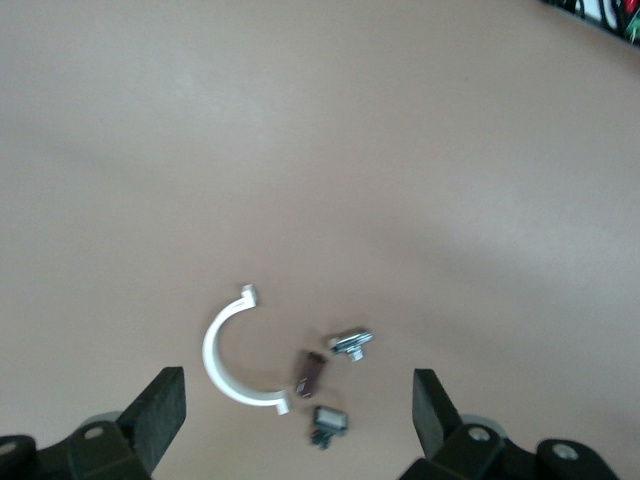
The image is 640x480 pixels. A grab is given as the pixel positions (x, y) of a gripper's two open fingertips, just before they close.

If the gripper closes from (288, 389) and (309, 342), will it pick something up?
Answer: No

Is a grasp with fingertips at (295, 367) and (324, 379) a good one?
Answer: Yes

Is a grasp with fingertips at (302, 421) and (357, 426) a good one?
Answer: Yes

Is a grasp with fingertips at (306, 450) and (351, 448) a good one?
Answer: No

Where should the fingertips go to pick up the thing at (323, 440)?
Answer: [[305, 429], [351, 428]]

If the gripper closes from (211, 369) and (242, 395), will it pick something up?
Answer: No

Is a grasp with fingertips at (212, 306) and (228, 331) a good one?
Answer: Yes

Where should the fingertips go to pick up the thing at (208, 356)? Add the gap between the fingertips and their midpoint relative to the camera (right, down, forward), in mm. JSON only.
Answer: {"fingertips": [[204, 366], [225, 361]], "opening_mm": 33, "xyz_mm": [-159, 176, 569]}

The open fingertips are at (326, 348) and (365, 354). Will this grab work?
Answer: Yes

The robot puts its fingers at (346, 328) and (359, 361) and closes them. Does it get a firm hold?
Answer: Yes

